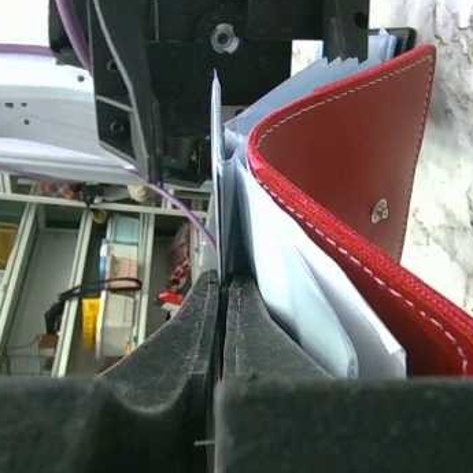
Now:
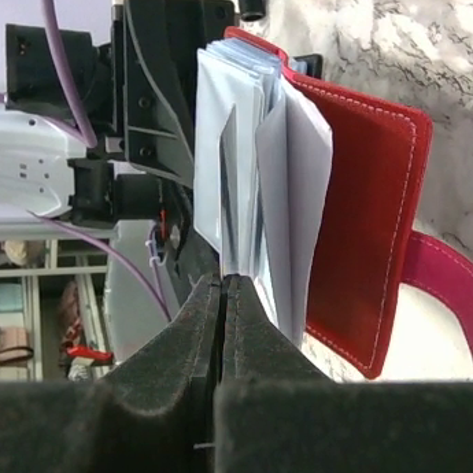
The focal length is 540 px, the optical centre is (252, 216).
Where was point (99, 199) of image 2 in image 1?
[185, 158]
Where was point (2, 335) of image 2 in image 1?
[116, 264]
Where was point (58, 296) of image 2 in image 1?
[172, 235]
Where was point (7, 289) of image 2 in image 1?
[126, 223]
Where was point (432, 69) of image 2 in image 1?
out of view
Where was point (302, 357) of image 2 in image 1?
on the gripper
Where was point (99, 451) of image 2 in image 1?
on the gripper
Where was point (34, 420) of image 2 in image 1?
on the gripper
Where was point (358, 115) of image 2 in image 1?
moved
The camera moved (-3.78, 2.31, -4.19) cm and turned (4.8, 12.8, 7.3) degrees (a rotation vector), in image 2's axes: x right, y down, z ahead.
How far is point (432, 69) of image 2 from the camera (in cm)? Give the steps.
In image 1: out of view, so can't triangulate
Depth by eye ≈ 27.3 cm
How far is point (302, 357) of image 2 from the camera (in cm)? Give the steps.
In image 1: it moves with the camera, so can't triangulate
Depth by eye ≈ 8.9 cm
